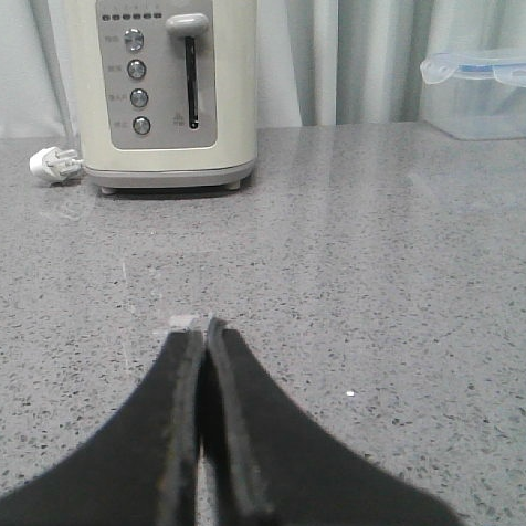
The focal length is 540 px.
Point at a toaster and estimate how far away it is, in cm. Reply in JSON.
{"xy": [167, 94], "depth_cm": 40.6}
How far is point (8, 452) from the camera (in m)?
0.20
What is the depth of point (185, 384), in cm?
9.5
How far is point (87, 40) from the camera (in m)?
0.40
